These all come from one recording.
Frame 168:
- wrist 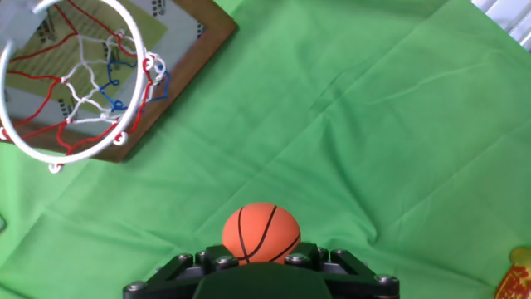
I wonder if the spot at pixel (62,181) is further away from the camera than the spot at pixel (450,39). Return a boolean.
true
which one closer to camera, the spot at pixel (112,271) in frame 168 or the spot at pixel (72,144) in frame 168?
the spot at pixel (72,144) in frame 168
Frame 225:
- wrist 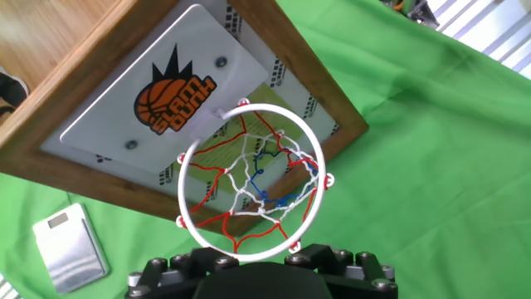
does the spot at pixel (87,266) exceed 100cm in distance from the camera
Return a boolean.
false
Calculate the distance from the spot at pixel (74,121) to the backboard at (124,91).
4.7cm
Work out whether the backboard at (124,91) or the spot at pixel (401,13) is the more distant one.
the spot at pixel (401,13)
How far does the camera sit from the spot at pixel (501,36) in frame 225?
47.0cm
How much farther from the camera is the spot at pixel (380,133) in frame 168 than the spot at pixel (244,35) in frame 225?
15.7cm
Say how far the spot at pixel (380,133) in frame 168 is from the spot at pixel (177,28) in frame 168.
28.5cm
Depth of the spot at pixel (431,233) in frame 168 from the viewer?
49.7cm
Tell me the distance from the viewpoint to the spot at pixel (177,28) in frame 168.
44.4cm
